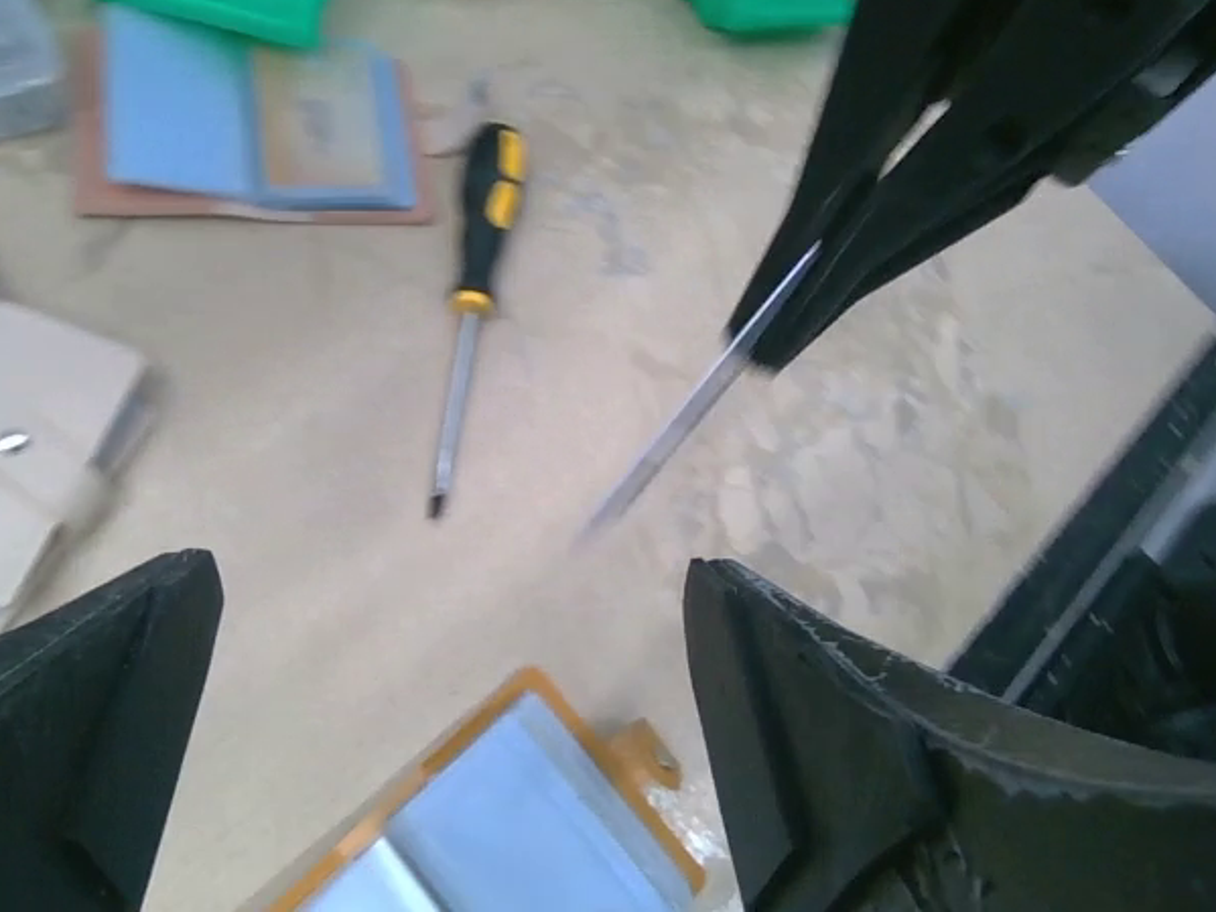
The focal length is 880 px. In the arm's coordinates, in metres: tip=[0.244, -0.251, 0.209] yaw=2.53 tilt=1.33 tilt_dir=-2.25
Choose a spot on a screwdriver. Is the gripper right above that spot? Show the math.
Screwdriver: pixel (490, 200)
Spot straight below the gripper: (337, 740)
Error right in the picture ≈ 0.049 m
Error up in the picture ≈ 0.236 m
Picture right, in the arm's axes = (cos(yaw), sin(yaw)) = (cos(2.53), sin(2.53)) = (-0.819, 0.574)
Picture up, in the arm's axes = (-sin(yaw), cos(yaw)) = (-0.574, -0.819)
Move = error right × picture right + error up × picture up = 0.049 × (-0.819, 0.574) + 0.236 × (-0.574, -0.819) = (-0.176, -0.165) m
Target = tip + move = (0.244, -0.251) + (-0.176, -0.165) = (0.068, -0.416) m
Distance to move = √((-0.176)² + (-0.165)²) = 0.241 m
Lined up (within 0.02 m)? 0.241 ≥ 0.02, so no
